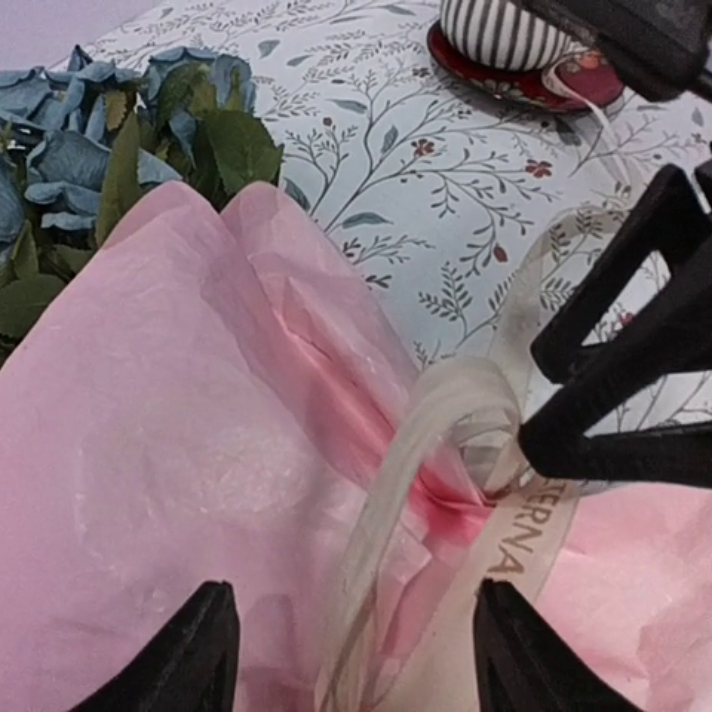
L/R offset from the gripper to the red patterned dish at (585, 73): right by 18 cm
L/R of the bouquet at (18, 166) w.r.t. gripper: left
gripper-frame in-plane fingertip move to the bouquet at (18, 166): left by 14 cm and up by 8 cm
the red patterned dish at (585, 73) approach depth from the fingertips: 32 cm
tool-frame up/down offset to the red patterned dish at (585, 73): up by 14 cm
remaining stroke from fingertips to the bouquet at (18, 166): 12 cm
